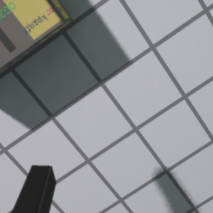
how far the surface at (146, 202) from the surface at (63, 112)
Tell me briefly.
It comes to 4.2 inches.
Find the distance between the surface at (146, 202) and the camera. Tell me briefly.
Maybe 10.6 inches.
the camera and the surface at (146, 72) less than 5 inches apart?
no
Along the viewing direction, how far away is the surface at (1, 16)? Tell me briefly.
6.5 inches.
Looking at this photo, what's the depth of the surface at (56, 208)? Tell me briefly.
Roughly 10.6 inches from the viewpoint.
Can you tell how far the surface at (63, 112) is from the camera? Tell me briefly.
About 9.6 inches from the camera.
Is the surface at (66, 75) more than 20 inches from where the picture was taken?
no
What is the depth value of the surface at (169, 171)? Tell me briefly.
Somewhere near 10.2 inches.
